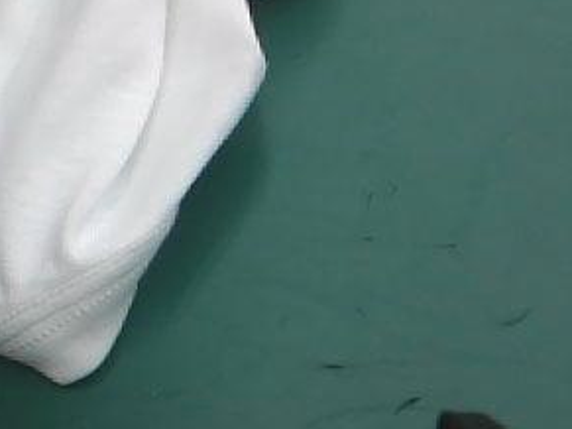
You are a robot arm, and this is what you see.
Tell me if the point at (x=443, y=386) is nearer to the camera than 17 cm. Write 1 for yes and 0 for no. 0
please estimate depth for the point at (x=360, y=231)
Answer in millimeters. 248 mm
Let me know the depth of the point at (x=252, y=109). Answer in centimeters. 26.3 cm
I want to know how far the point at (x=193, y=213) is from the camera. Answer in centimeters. 25.0 cm
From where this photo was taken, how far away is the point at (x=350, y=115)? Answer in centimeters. 26.2 cm
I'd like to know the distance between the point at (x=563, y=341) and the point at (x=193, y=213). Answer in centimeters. 9.4 cm
